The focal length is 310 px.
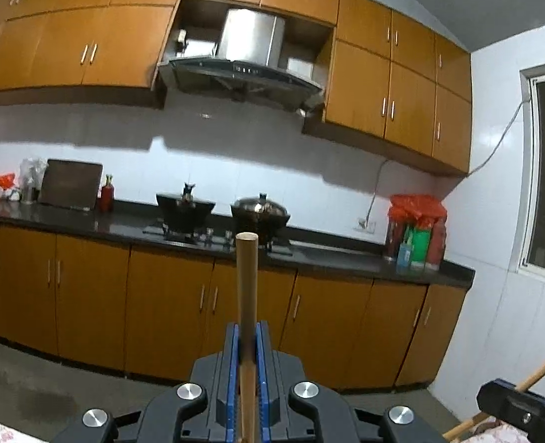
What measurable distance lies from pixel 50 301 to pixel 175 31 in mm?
1643

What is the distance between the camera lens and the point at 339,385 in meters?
1.527

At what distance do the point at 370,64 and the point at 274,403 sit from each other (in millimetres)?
1913

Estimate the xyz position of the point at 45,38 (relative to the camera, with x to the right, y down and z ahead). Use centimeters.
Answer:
(-129.2, -114.5, 119.6)

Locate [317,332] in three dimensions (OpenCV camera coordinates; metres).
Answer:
(0.235, 0.553, 1.457)

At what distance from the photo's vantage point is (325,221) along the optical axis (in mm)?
2011

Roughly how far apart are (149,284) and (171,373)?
1.598 feet

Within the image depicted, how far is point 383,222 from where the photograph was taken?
6.892 ft

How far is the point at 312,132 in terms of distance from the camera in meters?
1.870

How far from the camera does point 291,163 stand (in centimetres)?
194.0

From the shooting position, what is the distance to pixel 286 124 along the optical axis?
1.917 m

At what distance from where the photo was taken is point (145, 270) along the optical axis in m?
1.259

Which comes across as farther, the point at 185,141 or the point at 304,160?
the point at 304,160

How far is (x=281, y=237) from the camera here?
6.387ft

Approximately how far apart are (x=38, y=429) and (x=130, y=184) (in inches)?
57.57

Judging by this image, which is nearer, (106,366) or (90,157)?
(106,366)

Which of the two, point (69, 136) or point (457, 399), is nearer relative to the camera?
point (457, 399)
